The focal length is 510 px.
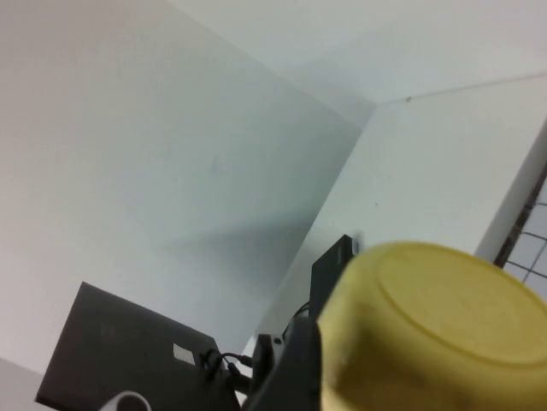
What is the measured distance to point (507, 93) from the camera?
0.752 metres

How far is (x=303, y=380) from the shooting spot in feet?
0.295

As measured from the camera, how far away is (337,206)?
117.3cm

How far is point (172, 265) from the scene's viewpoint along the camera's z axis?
132.2 centimetres

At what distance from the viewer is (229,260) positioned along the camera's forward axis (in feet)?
4.486

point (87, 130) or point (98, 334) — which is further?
point (87, 130)

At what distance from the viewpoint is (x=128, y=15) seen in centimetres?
115.8

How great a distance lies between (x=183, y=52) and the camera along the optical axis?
1.213 metres

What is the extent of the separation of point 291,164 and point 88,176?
0.504 m

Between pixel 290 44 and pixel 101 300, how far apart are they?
64.6 cm

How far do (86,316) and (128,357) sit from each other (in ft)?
0.429

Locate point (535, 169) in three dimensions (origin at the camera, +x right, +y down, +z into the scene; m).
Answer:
(0.341, -0.053, 0.661)

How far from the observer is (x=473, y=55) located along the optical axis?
2.545ft

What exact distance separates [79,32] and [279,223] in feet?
2.176

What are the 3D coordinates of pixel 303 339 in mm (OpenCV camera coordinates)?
(7, 25, 103)

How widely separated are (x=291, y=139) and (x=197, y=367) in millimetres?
657

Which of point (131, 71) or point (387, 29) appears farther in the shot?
point (131, 71)

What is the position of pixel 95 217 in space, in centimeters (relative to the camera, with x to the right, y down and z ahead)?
(-40.8, 1.3, 123.6)

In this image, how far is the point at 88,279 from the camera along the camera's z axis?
4.158 ft

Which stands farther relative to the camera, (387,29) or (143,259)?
(143,259)

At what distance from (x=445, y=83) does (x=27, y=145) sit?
2.902ft
